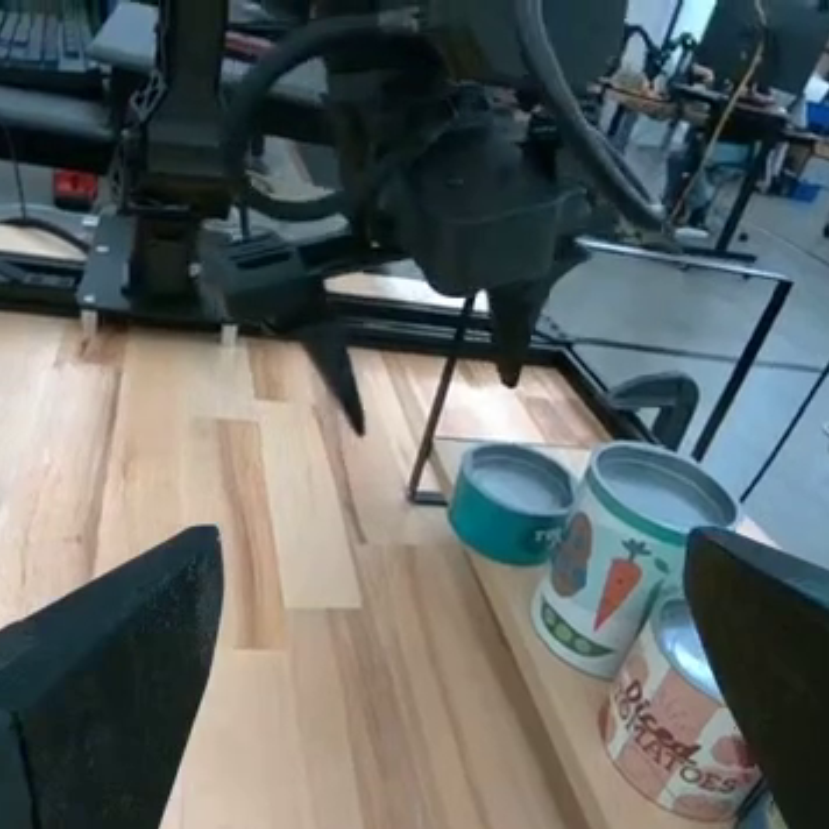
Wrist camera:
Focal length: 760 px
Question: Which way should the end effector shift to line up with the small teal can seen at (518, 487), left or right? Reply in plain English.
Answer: I'm going with right.

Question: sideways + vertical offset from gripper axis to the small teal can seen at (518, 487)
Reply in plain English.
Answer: The gripper should go 5.4 centimeters to the right and 11.8 centimeters down.

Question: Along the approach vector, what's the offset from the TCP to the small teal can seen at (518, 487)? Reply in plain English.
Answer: Something like 26.9 centimeters.

